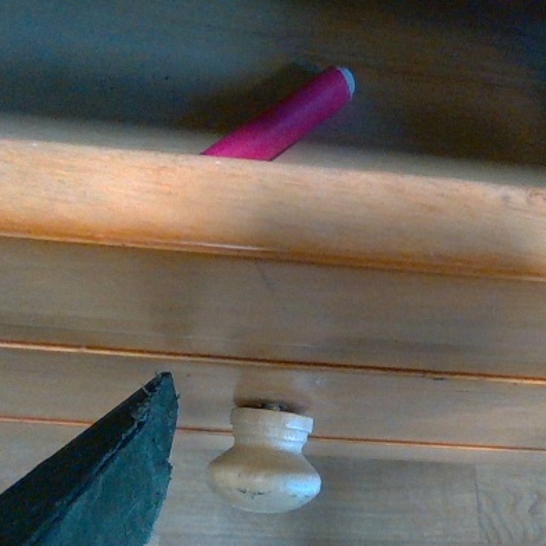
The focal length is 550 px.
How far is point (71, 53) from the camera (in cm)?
20.3
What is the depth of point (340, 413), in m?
0.12
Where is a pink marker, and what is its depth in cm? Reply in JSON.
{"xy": [283, 117], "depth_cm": 18.7}
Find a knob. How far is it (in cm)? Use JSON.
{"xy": [265, 459], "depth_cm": 10.8}
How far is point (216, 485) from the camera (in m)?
0.11
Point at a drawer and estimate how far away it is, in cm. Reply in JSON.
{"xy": [349, 221], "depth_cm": 6.6}
